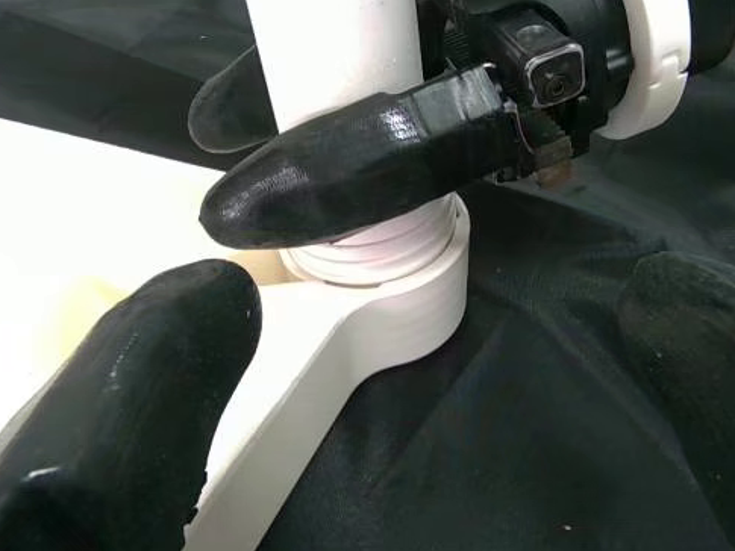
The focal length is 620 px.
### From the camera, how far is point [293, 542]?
168 mm, roughly.

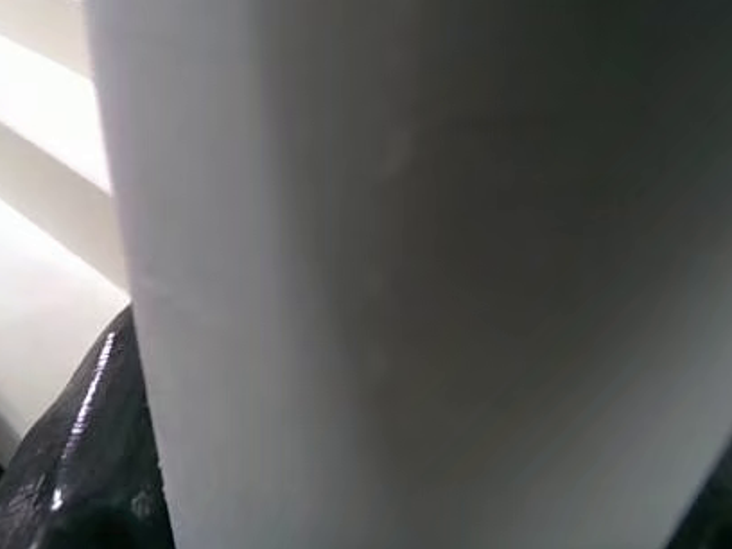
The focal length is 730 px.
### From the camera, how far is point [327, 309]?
57 mm, roughly.

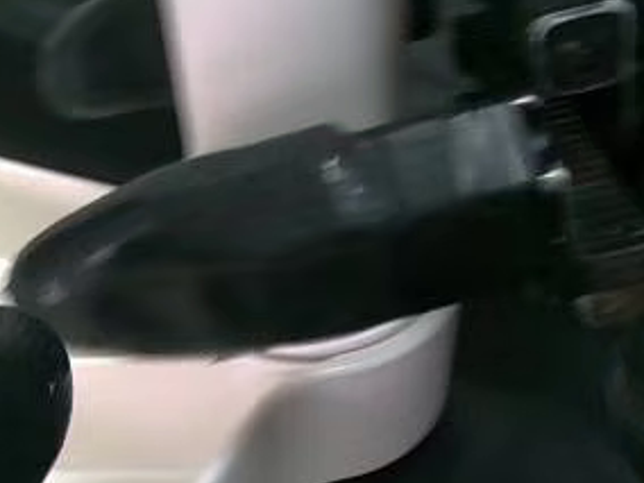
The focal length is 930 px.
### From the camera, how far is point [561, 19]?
119 mm, roughly.

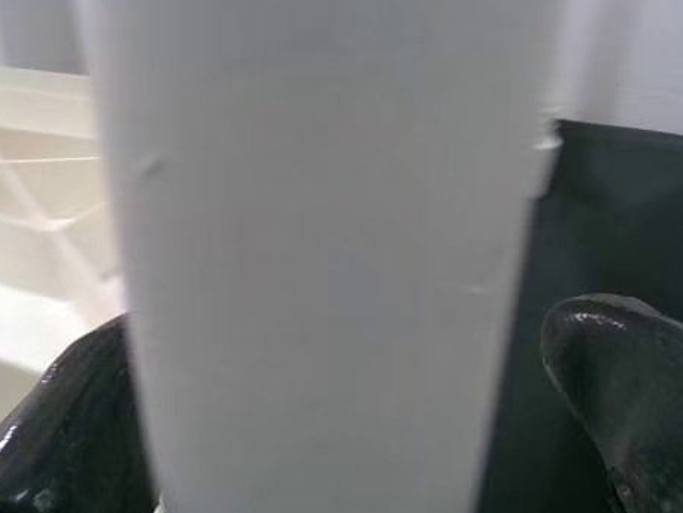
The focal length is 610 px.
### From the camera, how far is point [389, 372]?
57 mm, roughly.

